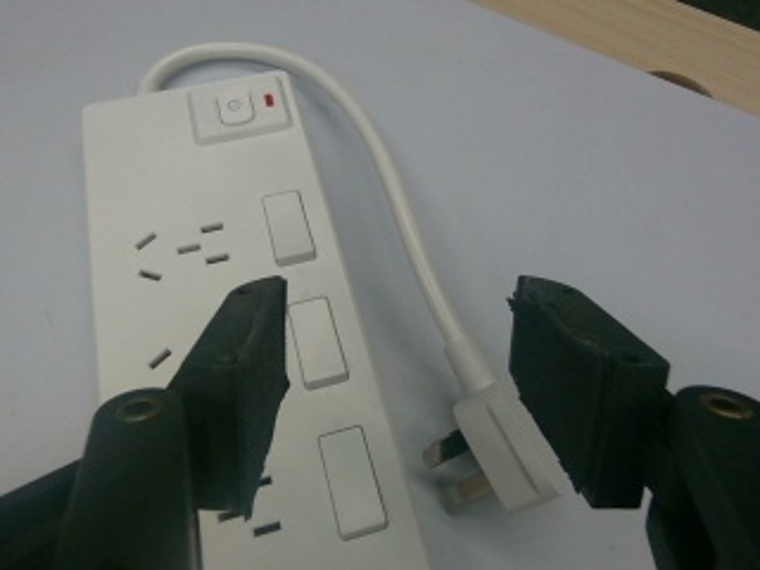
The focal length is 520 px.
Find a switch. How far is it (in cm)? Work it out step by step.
Location: (362, 516)
Edge pixels: (337, 434), (365, 534)
Size in the image = sqrt((365 - 337)**2 + (534 - 434)**2) = 104 px
Physical size ~ 2.8 cm
Distance = focal length * physical size / size in the image = 520 * 2.8 / 104 = 14.0 cm
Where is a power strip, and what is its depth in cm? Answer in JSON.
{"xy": [207, 210], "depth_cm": 18.6}
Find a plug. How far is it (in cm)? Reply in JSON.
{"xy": [497, 433], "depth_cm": 14.7}
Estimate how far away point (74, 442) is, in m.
0.175
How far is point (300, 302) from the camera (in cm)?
17.1
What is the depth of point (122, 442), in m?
0.061
